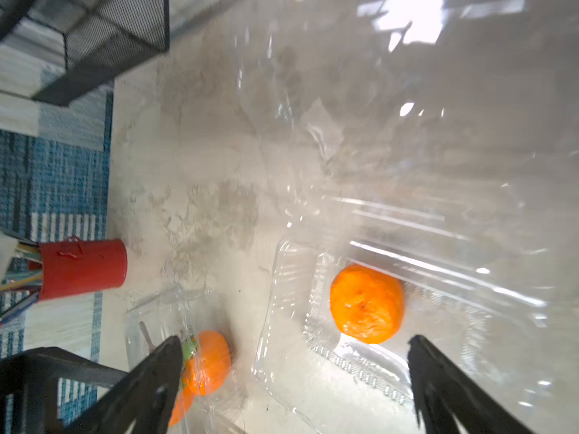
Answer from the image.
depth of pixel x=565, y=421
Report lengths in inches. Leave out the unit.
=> 5.8
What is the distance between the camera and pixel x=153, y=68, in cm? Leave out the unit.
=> 43.9
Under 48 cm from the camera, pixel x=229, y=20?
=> yes
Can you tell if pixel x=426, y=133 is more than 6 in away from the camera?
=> yes
